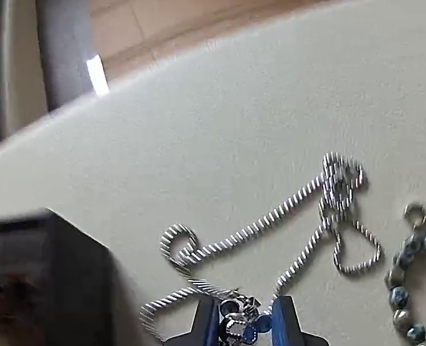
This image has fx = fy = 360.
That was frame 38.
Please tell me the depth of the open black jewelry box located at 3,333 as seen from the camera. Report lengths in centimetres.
12.7 cm.
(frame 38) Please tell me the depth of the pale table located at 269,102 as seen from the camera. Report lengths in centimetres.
18.8 cm.
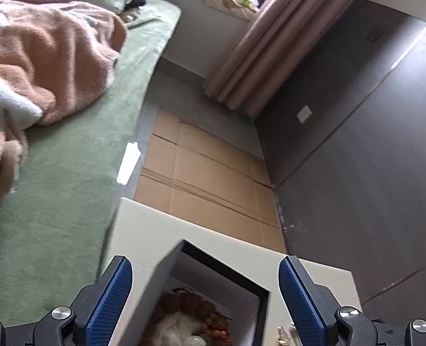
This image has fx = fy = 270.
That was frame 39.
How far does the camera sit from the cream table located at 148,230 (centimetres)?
27.6 cm.
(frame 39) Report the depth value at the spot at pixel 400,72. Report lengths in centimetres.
84.7 cm.
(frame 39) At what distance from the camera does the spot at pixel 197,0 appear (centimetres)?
131.5 cm.
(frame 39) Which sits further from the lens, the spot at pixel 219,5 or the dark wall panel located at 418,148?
The spot at pixel 219,5.
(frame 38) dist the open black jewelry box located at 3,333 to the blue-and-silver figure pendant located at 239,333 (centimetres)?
10.7 cm.
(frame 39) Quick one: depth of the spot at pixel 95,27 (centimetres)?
40.8 cm.
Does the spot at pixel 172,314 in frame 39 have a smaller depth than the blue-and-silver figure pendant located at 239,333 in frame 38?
No.
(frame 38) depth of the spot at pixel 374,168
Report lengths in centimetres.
16.4 cm.
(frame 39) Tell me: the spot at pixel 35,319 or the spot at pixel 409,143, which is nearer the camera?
The spot at pixel 35,319.
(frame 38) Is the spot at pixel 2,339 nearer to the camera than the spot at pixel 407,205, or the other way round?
The spot at pixel 2,339.
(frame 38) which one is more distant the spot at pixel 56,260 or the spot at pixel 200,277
The spot at pixel 200,277.
